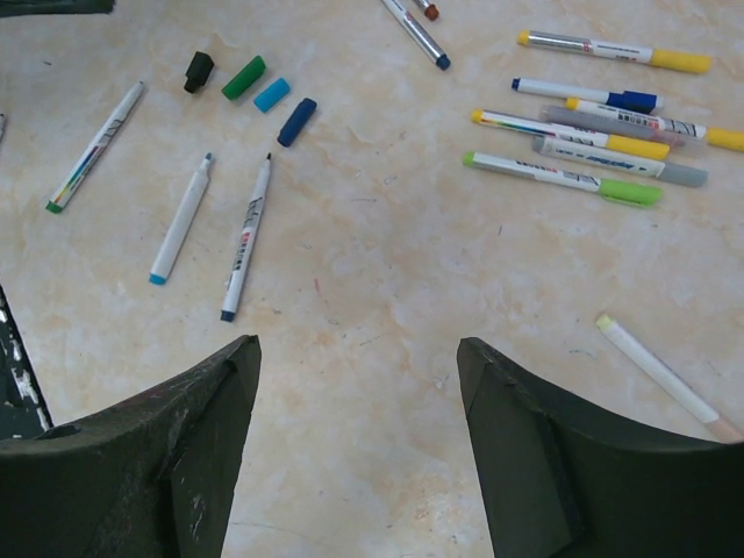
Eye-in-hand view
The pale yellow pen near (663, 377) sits 26.0 centimeters from the gripper's fingertips.
